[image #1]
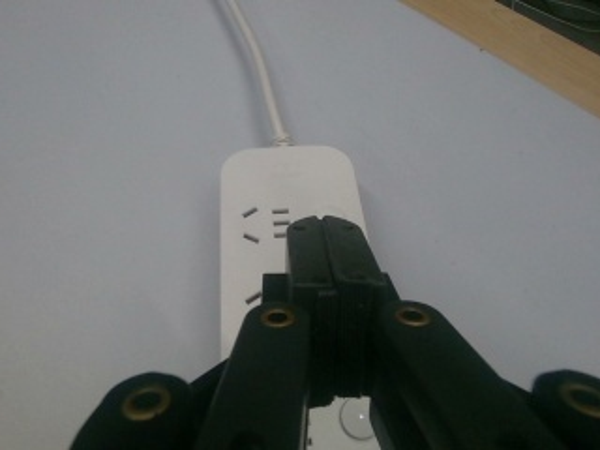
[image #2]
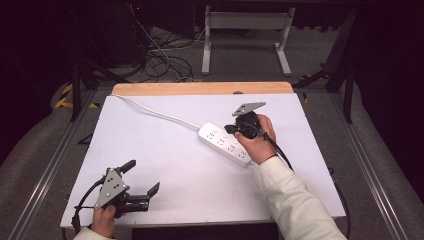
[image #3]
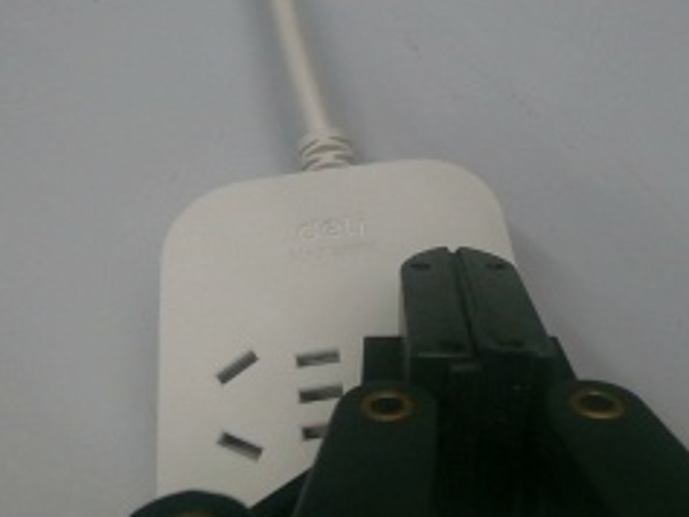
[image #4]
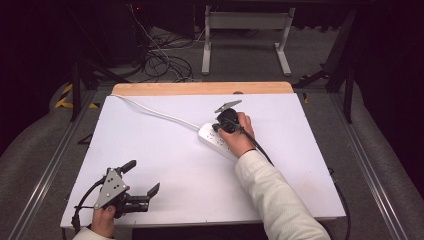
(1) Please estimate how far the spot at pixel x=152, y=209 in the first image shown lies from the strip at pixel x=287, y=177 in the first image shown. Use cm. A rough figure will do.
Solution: Going straight from the spot at pixel x=152, y=209 in the first image shown to the strip at pixel x=287, y=177 in the first image shown covers 8 cm.
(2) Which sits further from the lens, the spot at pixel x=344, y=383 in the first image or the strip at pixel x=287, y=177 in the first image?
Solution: Out of the strip at pixel x=287, y=177 in the first image and the spot at pixel x=344, y=383 in the first image, the one further from the camera is the strip at pixel x=287, y=177 in the first image.
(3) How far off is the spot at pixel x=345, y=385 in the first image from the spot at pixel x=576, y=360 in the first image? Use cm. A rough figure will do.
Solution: Going straight from the spot at pixel x=576, y=360 in the first image to the spot at pixel x=345, y=385 in the first image covers 17 cm.
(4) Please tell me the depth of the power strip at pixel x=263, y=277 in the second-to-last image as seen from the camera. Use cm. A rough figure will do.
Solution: The scene depth at the power strip at pixel x=263, y=277 in the second-to-last image is 12 cm.
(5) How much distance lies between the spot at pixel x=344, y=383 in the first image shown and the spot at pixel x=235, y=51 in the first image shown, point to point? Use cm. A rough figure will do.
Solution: The real-world distance between the spot at pixel x=344, y=383 in the first image shown and the spot at pixel x=235, y=51 in the first image shown is approximately 27 cm.
